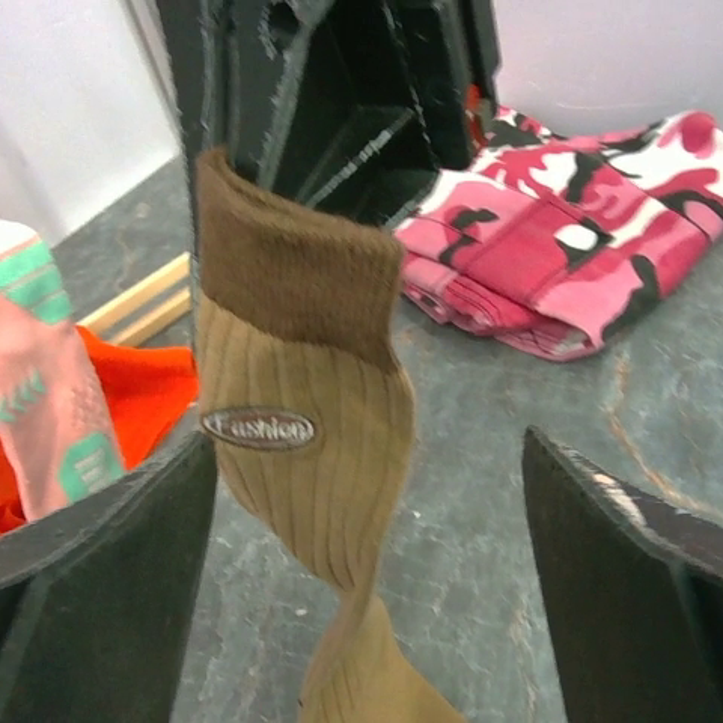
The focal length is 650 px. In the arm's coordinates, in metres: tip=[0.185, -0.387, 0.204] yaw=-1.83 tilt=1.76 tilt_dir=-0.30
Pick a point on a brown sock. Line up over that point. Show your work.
Brown sock: at (308, 402)
Going straight down, the gripper lands at: (369, 444)
Error right in the image ≈ -0.011 m
Error up in the image ≈ 0.001 m
Image right, in the arm's axes = (cos(yaw), sin(yaw)) = (cos(-1.83), sin(-1.83)) = (-0.256, -0.967)
Image up, in the arm's axes = (-sin(yaw), cos(yaw)) = (0.967, -0.256)
Move = error right × image right + error up × image up = -0.011 × (-0.256, -0.967) + 0.001 × (0.967, -0.256) = (0.004, 0.010) m
New position = tip + move = (0.185, -0.387) + (0.004, 0.010) = (0.189, -0.377) m
Length of the move = √(0.004² + 0.010²) = 0.011 m
Lined up to begin with (within 0.02 m)? 0.011 < 0.02, so yes
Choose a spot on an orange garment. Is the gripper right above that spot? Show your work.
Orange garment: at (148, 377)
Going straight down, the gripper lands at: (369, 444)
Error right in the image ≈ -0.192 m
Error up in the image ≈ 0.244 m
Image right, in the arm's axes = (cos(yaw), sin(yaw)) = (cos(-1.83), sin(-1.83)) = (-0.256, -0.967)
Image up, in the arm's axes = (-sin(yaw), cos(yaw)) = (0.967, -0.256)
Move = error right × image right + error up × image up = -0.192 × (-0.256, -0.967) + 0.244 × (0.967, -0.256) = (0.285, 0.123) m
New position = tip + move = (0.185, -0.387) + (0.285, 0.123) = (0.470, -0.264) m
Length of the move = √(0.285² + 0.123²) = 0.310 m
Lined up (within 0.02 m)? 0.310 ≥ 0.02, so no
